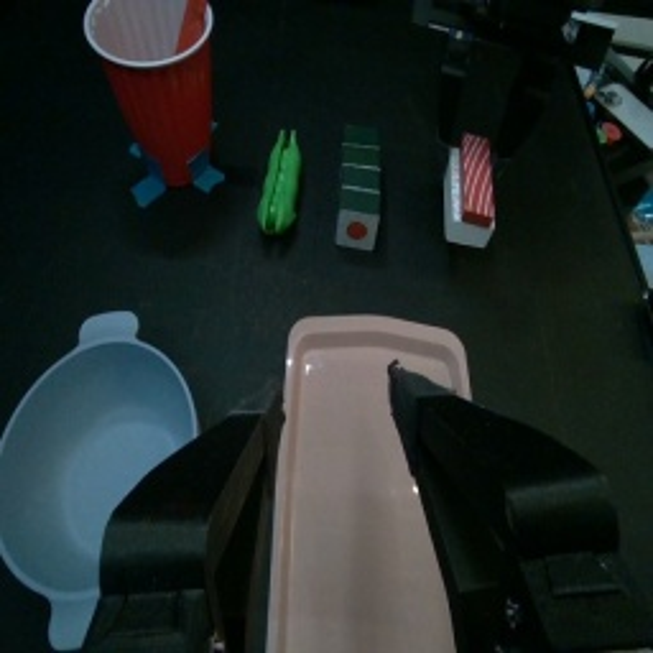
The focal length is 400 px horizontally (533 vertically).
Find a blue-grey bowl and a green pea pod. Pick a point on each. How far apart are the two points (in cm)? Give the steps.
Blue-grey bowl: pixel (90, 462), depth: about 28.3 cm
Green pea pod: pixel (284, 182), depth: about 37.9 cm
Difference across the image: about 21.8 cm
Depth difference = 37.9 - 28.3 = 9.6 cm
Total distance = sqrt(difference across the image^2 + depth difference^2) = sqrt(21.8^2 + 9.6^2) = 23.8 cm
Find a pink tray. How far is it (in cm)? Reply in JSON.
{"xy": [345, 513], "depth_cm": 29.3}
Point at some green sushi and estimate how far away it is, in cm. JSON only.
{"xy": [360, 187], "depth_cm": 36.3}
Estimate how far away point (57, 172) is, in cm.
39.9
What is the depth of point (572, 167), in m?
0.46
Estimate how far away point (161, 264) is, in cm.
36.6
